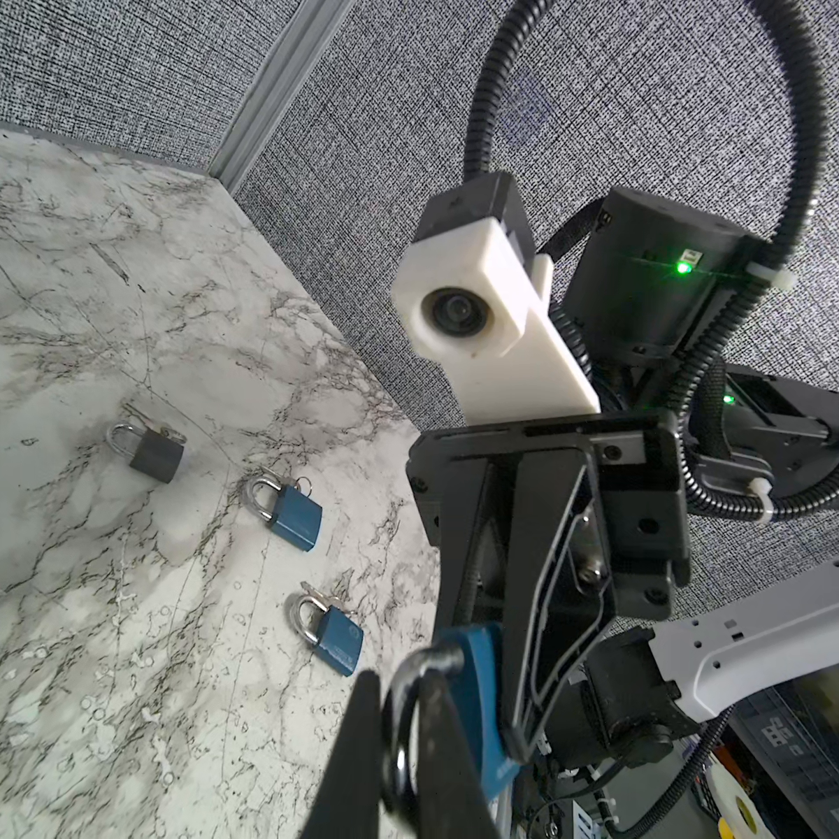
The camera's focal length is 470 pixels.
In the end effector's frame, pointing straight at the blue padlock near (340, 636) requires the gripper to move down.
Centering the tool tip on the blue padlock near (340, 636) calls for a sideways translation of 3.8 cm to the left.
